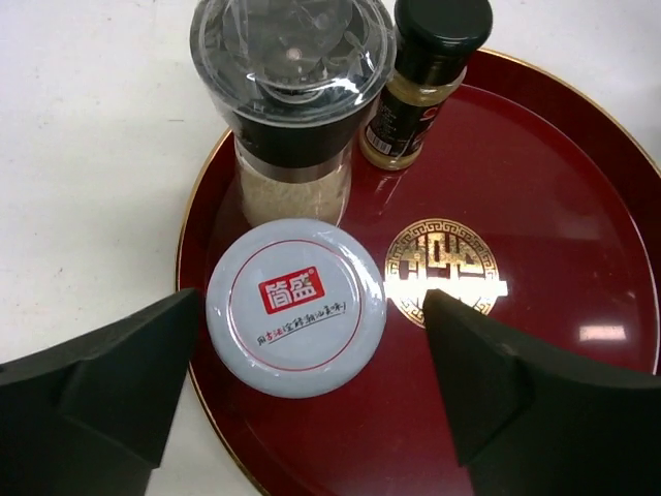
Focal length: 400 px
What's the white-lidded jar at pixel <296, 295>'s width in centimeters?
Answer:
~6.1 centimeters
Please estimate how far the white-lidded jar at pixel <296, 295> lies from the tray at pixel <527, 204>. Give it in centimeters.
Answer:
~19.4 centimeters
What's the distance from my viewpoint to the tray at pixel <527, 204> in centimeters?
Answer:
~26.0 centimeters
